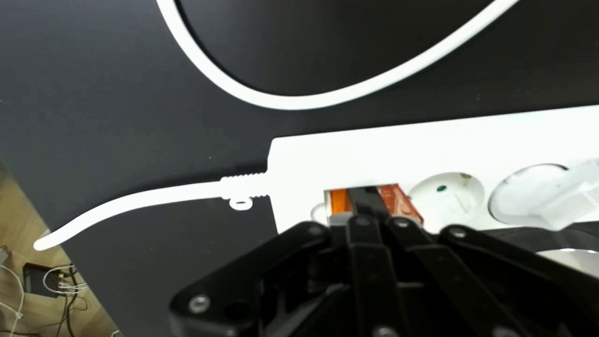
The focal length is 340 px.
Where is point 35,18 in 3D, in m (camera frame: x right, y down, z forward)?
(-0.118, -0.068, 0.154)

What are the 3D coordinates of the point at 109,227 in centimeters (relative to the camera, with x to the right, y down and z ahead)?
(-13.1, 3.9, 23.5)

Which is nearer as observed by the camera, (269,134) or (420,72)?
(420,72)

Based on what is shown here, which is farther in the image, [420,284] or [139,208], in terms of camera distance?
[139,208]

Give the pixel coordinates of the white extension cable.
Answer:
(420, 145)

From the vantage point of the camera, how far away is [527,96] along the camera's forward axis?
181 millimetres

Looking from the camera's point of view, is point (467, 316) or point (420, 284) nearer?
point (467, 316)

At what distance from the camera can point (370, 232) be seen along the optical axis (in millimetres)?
122

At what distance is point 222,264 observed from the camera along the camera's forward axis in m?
0.261

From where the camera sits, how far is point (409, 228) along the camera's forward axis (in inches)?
4.95

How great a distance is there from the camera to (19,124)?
0.186m

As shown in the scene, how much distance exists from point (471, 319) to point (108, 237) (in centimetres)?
24.0

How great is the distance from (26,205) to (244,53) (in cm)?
145.1

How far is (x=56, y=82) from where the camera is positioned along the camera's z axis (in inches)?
6.75

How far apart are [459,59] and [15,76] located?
0.219 m

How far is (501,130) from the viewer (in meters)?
0.168

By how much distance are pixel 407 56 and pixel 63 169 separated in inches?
8.05

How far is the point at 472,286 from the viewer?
8.7 cm

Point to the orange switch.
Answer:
[340, 201]
